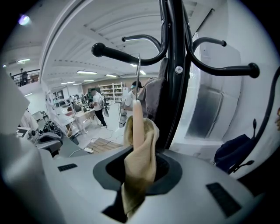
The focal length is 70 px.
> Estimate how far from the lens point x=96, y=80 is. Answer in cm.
The depth of point x=96, y=80 is 453cm.
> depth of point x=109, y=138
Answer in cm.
As far as I can tell, point x=109, y=138 is 206cm from the camera.
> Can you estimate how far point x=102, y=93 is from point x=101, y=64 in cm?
Measured point to point, point x=101, y=64 and point x=102, y=93 are 263cm apart.
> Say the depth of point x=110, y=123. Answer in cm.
In this image, the depth of point x=110, y=123 is roughly 294cm.
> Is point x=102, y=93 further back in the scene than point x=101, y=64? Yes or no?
yes
